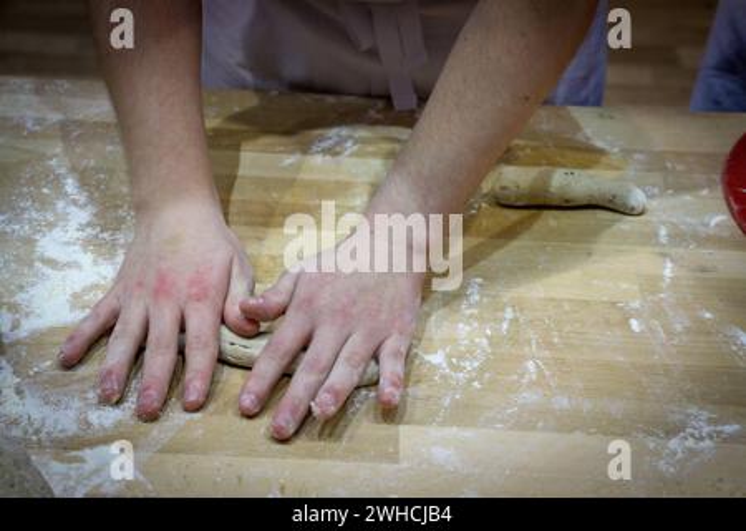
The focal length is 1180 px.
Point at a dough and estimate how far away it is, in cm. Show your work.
Pixel: (256, 345)
Endpoints: (183, 339), (377, 377)
Size in the image = √((377 - 183)² + (377 - 339)²) = 198 px
True size ≈ 16.5 cm
Depth = focal length × true size / size in the image = 1180 × 16.5 / 198 = 98.3 cm
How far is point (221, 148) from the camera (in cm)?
119.5
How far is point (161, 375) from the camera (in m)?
0.952
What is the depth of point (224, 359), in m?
0.986
